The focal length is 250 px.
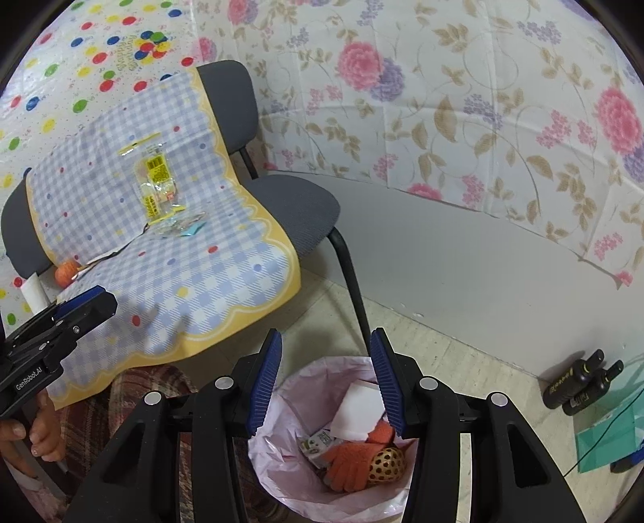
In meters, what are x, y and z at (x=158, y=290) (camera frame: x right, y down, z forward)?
(-0.218, 0.022, 0.272)

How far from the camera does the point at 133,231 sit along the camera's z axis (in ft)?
1.574

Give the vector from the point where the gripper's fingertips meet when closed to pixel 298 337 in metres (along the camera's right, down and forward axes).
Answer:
(-0.084, 0.164, 0.629)

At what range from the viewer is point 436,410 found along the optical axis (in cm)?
6.0

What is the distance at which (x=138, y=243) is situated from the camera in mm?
397

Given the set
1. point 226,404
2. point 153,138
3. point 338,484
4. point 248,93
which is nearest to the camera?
point 226,404

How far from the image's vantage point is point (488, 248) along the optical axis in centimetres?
42.5

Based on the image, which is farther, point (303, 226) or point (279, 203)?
point (279, 203)

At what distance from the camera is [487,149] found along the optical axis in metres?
0.315

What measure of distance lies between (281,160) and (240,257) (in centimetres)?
50.4

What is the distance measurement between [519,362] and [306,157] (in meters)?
0.826

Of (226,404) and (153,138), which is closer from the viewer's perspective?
(226,404)

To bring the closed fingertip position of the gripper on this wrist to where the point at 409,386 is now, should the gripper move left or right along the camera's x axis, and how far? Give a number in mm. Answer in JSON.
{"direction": "right", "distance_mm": 28}

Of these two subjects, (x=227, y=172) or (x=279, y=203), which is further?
(x=227, y=172)

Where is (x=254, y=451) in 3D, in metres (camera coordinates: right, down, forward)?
(-0.099, 0.253, 0.276)

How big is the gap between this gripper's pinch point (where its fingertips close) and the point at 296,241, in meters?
0.202

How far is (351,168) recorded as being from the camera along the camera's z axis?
54.6 cm

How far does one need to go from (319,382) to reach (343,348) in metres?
0.331

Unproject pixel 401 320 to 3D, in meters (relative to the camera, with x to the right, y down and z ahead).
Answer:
(0.239, 0.145, 0.738)

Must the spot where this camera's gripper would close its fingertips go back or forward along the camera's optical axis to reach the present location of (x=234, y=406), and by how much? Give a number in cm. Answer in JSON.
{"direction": "back", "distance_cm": 6.1}

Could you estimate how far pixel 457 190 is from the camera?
1.335ft

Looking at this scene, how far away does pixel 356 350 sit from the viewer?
695 millimetres

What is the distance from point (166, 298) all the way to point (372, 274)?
0.578 metres

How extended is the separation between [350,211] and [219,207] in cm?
33.5

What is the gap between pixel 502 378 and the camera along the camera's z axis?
52.0cm

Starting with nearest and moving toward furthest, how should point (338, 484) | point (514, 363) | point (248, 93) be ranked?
point (338, 484) → point (248, 93) → point (514, 363)

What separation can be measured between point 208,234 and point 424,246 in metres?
0.453
